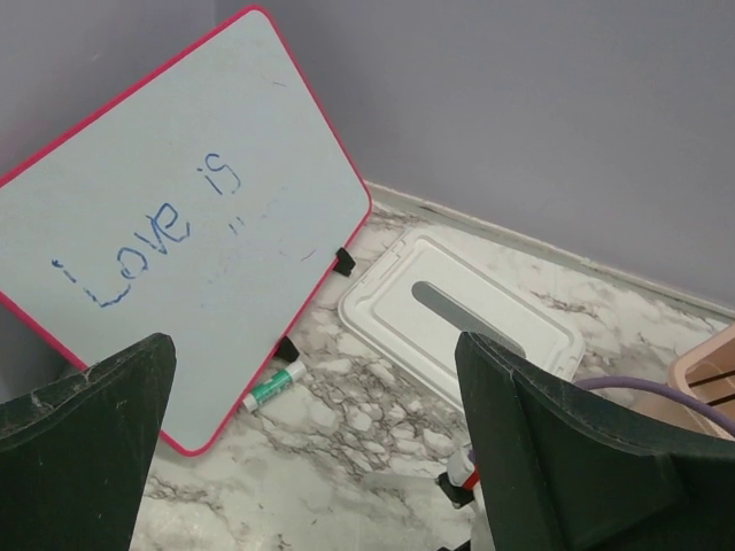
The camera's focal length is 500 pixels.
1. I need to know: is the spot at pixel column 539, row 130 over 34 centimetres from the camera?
yes
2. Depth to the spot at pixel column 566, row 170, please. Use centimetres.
69.8 centimetres
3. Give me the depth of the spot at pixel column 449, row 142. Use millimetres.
711 millimetres
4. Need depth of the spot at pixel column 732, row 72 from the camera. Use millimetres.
556 millimetres
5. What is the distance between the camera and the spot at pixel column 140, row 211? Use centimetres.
44.3 centimetres
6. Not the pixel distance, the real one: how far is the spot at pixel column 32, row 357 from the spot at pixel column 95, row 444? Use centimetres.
48.5 centimetres
